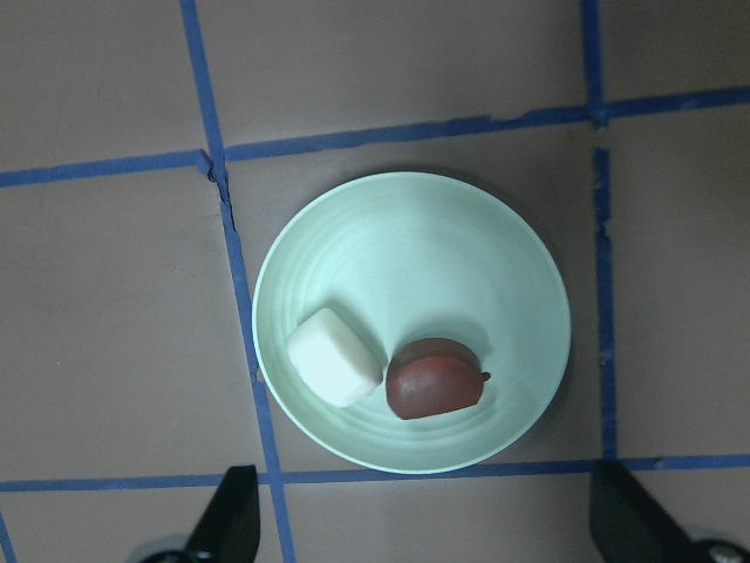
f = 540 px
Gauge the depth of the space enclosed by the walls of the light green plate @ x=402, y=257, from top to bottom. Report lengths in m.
about 0.022 metres
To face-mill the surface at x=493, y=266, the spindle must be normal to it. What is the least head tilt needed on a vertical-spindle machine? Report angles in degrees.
about 14 degrees
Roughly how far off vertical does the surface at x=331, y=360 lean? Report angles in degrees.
about 67 degrees
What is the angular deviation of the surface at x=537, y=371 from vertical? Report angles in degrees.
about 53 degrees
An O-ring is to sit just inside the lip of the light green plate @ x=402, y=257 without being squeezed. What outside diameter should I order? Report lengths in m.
about 0.192 metres
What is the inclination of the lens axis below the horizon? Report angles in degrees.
about 75 degrees
